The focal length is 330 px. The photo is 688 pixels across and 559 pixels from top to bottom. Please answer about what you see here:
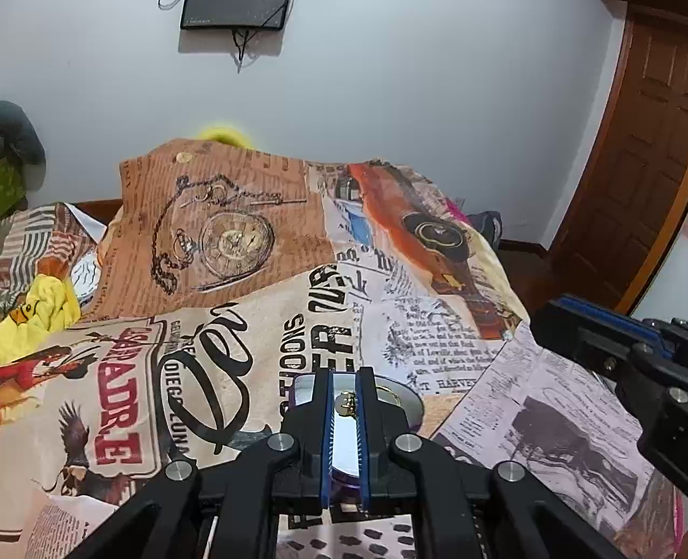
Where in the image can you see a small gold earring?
(346,403)

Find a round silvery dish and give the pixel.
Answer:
(407, 399)

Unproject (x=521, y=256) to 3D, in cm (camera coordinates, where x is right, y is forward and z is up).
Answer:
(118.9, 200.0, 16.7)

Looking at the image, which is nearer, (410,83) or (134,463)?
(134,463)

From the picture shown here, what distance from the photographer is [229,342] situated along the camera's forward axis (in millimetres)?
304

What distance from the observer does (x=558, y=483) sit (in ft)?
0.61

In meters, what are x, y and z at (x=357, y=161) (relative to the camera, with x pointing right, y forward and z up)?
(0.062, 1.451, 0.541)

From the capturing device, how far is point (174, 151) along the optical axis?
552 millimetres

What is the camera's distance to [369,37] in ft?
3.61

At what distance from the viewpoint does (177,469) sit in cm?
6.2

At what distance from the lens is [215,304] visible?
0.45 m

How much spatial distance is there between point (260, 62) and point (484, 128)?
3.672 feet

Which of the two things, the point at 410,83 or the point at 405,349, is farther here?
the point at 410,83

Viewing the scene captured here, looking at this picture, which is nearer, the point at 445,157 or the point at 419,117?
the point at 419,117

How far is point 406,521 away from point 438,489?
0.516 ft

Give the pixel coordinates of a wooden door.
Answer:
(653, 136)

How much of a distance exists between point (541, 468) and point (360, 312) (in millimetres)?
234

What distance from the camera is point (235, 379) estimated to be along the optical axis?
0.905 ft

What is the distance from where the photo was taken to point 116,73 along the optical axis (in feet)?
2.96

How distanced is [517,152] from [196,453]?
6.402ft

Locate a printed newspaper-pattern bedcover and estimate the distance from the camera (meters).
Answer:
(265, 336), 0.320 meters
